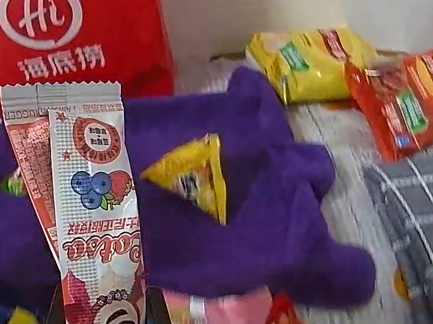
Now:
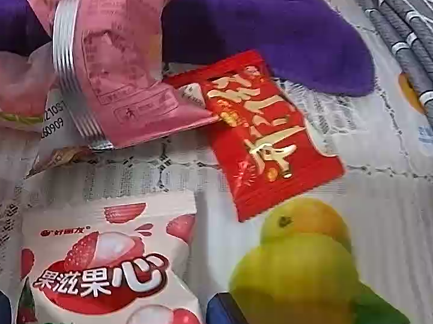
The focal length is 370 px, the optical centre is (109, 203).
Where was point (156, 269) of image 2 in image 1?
out of view
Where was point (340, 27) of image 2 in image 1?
[351, 263]
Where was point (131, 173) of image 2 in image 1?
out of view
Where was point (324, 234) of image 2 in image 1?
out of view
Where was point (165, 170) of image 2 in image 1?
out of view
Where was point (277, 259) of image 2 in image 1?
out of view
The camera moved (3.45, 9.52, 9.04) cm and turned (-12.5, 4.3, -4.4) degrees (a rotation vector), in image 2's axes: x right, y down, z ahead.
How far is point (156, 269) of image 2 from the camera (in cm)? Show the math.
In image 1: out of view, so can't triangulate
Depth by eye: about 11.9 cm
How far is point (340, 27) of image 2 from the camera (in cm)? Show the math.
In image 1: (351, 263)
Lens distortion: too large to triangulate
Depth by eye: about 14.6 cm
